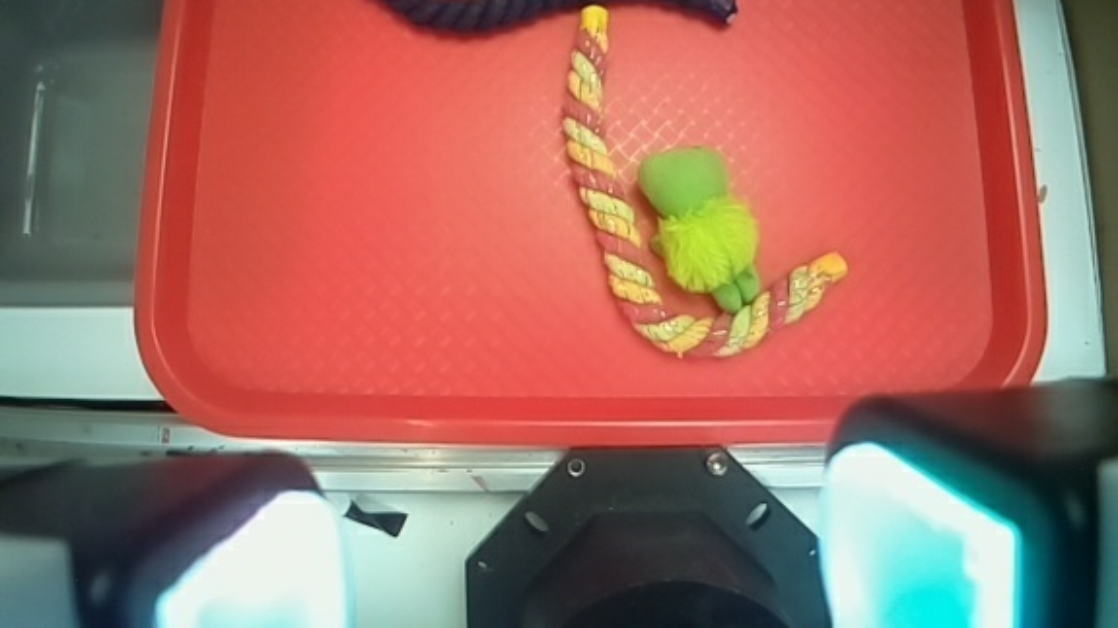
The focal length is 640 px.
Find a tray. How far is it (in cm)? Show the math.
Location: (352, 245)
Edge pixels: (150, 130), (1027, 130)
Size in the image = 1027 − 150 = 877 px
Physical size ≈ 41.0 cm
Depth = focal length × physical size ÷ size in the image = 640 × 41.0 ÷ 877 = 29.9 cm
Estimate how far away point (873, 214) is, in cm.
30.2
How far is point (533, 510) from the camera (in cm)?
26.5
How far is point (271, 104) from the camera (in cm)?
30.0
